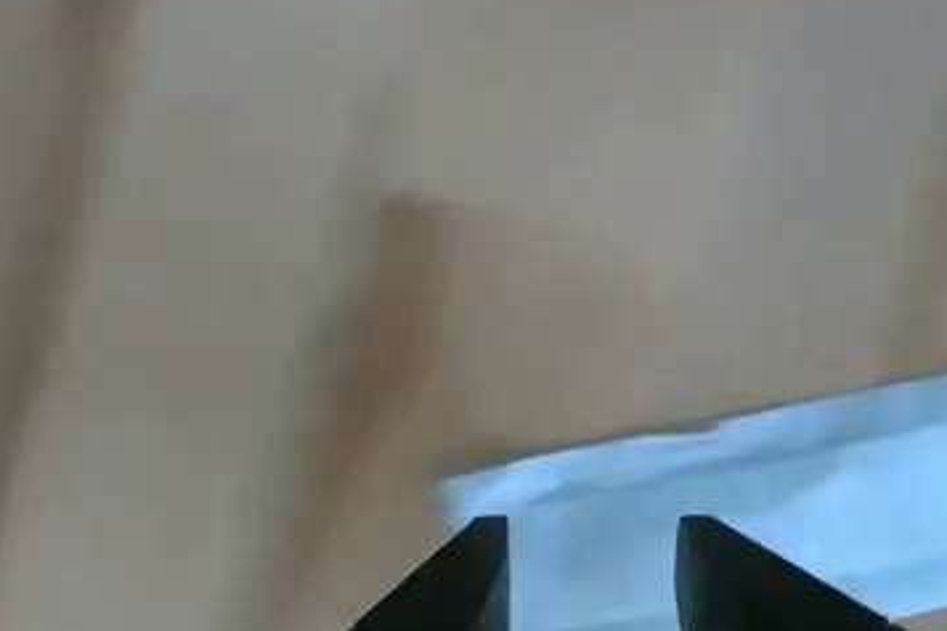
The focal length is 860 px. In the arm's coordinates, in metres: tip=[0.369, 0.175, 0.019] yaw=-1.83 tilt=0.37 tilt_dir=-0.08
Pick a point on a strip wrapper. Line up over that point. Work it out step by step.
Strip wrapper: at (773, 513)
Where the gripper would land: (602, 516)
Offset right in the picture ≈ 0.028 m
Offset up in the picture ≈ 0.001 m
Picture right, in the arm's axes = (cos(yaw), sin(yaw)) = (cos(-1.83), sin(-1.83)) = (-0.256, -0.967)
Picture up, in the arm's axes = (-sin(yaw), cos(yaw)) = (0.967, -0.256)
Move = offset right · picture right + offset up · picture up = 0.028 · (-0.256, -0.967) + 0.001 · (0.967, -0.256) = (-0.006, -0.027) m
New position = tip + move = (0.369, 0.175) + (-0.006, -0.027) = (0.363, 0.148) m
Length of the move = √((-0.006)² + (-0.027)²) = 0.028 m
Lined up to begin with (within 0.02 m)? 0.028 ≥ 0.02, so no
